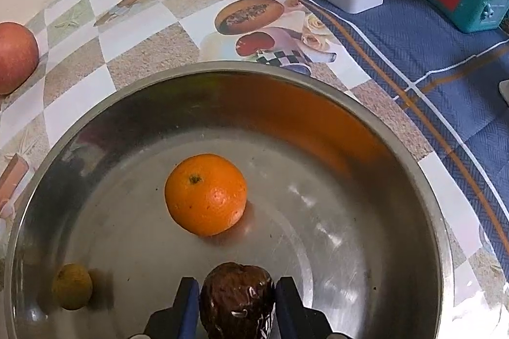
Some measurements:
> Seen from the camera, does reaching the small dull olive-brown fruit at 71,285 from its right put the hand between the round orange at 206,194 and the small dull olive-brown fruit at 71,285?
Yes.
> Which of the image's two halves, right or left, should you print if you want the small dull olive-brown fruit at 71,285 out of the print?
Right.
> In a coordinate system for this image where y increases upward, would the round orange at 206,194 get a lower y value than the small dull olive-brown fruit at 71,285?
No.
